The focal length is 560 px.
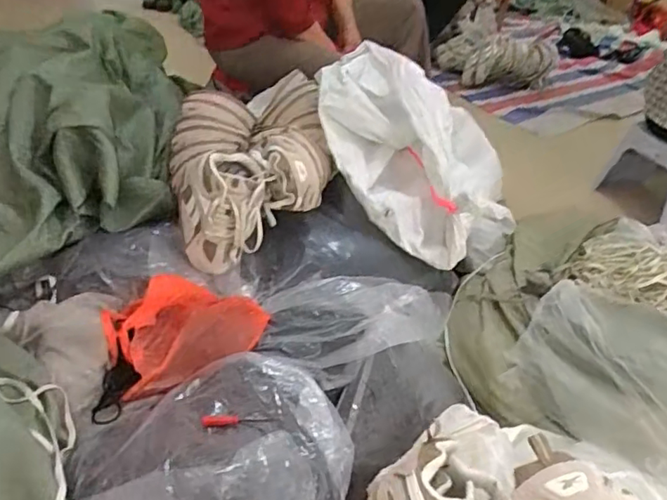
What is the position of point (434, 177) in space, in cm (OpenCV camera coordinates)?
(21.2, -15.2, 116.3)

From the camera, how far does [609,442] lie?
2.858 ft

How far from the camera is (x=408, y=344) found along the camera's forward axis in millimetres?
957

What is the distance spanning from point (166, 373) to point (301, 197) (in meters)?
0.407

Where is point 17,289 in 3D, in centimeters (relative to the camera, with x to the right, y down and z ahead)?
(-57.6, 7.3, 101.6)

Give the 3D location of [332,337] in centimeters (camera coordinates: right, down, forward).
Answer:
(-0.1, 15.5, 98.4)

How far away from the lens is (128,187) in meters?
1.077

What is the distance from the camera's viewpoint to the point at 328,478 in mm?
747

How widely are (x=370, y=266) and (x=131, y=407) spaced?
51.7cm

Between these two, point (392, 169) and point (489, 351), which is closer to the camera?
point (489, 351)

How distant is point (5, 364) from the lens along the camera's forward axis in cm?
83.8

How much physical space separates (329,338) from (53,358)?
44.1 centimetres

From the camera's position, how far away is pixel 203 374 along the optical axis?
85.2cm

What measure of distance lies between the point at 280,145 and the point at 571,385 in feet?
2.217

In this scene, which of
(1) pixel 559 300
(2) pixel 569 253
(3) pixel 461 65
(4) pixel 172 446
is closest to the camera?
(4) pixel 172 446

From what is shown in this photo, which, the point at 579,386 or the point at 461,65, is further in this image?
the point at 461,65

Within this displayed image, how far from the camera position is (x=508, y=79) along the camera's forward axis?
274.5 centimetres

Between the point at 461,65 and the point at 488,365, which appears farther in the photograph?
the point at 461,65

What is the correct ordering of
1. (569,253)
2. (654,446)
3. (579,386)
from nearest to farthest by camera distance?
(654,446)
(579,386)
(569,253)

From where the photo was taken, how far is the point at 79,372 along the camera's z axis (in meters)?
0.849

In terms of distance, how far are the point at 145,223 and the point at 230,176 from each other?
0.242 metres

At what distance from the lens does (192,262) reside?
1045 mm

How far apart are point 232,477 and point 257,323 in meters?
0.354
